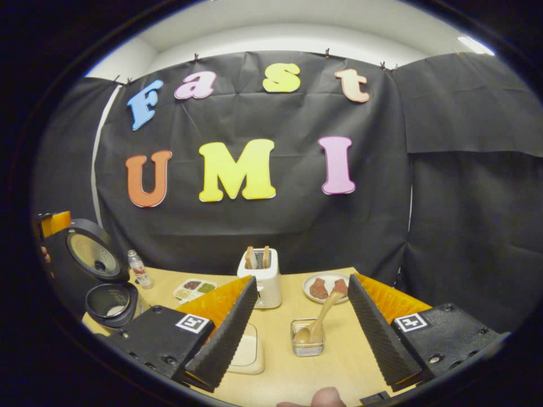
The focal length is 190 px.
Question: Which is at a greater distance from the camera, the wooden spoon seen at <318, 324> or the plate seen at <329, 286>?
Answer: The plate.

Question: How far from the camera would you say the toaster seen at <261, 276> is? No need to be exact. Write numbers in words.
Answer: Forty-nine centimetres.

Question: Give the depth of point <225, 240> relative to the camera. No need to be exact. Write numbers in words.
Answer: Eighty-three centimetres.

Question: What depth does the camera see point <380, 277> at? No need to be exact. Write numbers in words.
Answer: Eighty-five centimetres.

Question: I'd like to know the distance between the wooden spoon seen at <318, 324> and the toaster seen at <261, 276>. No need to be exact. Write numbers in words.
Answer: Twenty-three centimetres.

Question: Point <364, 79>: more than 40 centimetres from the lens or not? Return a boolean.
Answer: True

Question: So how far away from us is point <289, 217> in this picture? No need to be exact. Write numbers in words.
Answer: Eighty-three centimetres.

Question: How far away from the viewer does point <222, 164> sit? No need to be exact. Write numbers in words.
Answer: Eighty-three centimetres.

